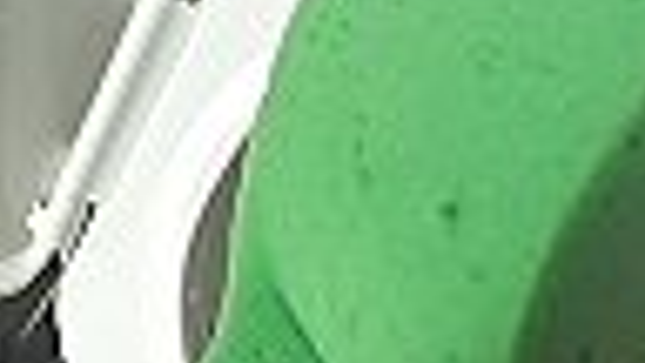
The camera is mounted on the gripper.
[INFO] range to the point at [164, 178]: 31.8 cm
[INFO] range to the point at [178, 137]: 31.0 cm
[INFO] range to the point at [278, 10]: 27.8 cm
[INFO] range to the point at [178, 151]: 31.1 cm
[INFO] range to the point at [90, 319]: 34.6 cm
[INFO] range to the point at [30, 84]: 30.7 cm
